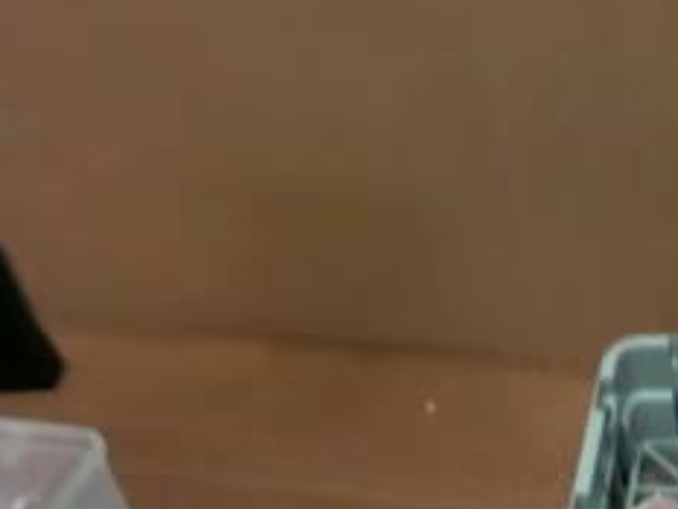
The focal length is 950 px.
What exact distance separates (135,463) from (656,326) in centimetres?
42.8

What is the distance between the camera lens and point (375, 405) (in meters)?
0.777

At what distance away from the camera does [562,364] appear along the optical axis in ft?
2.448

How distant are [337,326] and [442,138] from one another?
0.764 feet

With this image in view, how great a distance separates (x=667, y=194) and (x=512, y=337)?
19.6 centimetres

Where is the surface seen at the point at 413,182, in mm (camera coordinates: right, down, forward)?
(58, -53, 709)

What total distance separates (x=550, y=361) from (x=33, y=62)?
47.0 centimetres

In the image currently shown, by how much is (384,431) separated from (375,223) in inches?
6.38

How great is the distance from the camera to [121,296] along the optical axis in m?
0.951

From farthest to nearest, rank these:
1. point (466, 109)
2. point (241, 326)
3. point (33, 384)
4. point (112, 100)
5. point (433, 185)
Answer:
point (241, 326) > point (112, 100) > point (433, 185) > point (466, 109) > point (33, 384)

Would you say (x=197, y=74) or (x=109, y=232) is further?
(x=109, y=232)

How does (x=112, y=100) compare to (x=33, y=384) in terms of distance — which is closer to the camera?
(x=33, y=384)

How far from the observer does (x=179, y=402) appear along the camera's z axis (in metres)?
0.856

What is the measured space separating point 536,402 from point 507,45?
279 mm

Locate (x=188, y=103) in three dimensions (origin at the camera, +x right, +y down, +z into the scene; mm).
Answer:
(-108, -113, 764)

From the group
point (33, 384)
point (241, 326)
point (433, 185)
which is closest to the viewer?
point (33, 384)

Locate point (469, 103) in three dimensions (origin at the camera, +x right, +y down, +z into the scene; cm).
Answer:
(9.0, -10.2, 64.7)

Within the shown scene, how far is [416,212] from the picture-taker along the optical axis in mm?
723

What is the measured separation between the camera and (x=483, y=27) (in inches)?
23.87

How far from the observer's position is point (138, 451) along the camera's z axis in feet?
2.682

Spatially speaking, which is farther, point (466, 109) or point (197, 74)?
point (197, 74)

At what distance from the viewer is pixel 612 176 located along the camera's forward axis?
625 mm

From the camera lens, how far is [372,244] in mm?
765
